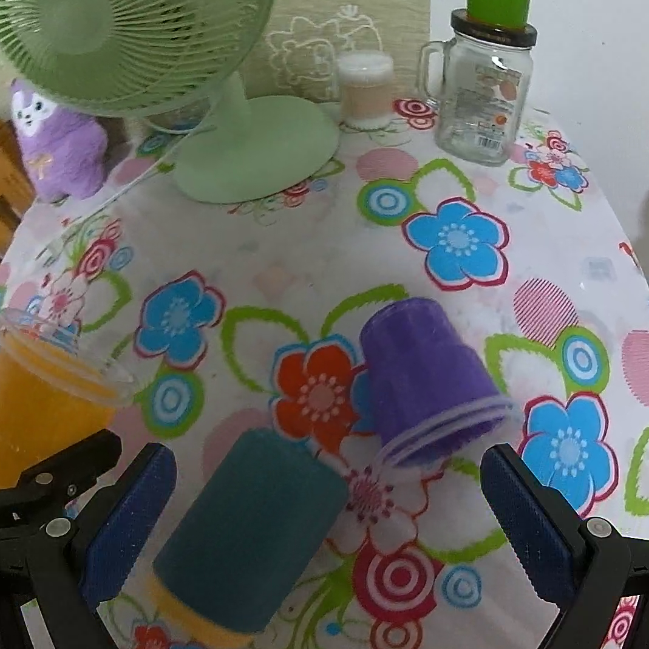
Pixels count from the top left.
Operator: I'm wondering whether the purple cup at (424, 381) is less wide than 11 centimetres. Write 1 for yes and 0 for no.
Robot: 1
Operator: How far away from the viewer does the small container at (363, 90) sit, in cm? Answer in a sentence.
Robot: From the viewpoint of this photo, the small container at (363, 90) is 30.2 centimetres away.
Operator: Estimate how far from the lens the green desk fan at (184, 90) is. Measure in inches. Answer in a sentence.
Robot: The camera is separated from the green desk fan at (184, 90) by 8.0 inches.
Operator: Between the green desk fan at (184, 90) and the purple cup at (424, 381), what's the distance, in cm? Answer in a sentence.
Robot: distance from the green desk fan at (184, 90) to the purple cup at (424, 381) is roughly 24.3 centimetres
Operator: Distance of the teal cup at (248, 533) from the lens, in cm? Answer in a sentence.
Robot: The teal cup at (248, 533) lies at roughly 15.0 centimetres from the camera.
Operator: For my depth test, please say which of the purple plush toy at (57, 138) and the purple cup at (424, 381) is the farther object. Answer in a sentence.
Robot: Measured from the camera, the farther of the purple plush toy at (57, 138) and the purple cup at (424, 381) is the purple plush toy.
